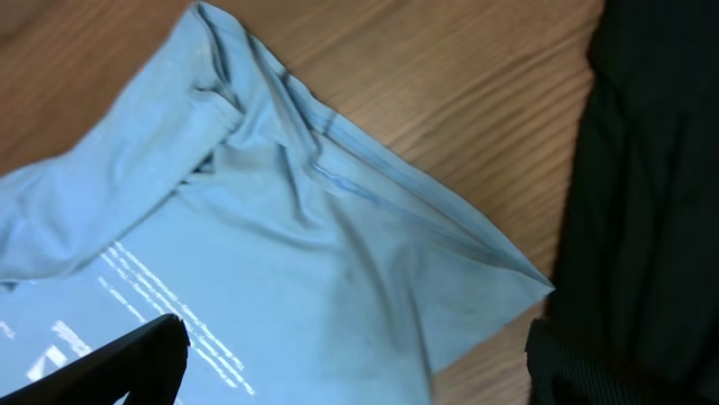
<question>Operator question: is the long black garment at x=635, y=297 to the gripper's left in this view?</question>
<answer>No</answer>
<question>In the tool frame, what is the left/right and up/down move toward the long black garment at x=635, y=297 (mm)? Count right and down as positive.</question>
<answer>[192, 93]</answer>
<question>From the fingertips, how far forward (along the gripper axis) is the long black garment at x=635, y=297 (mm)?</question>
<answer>129</answer>
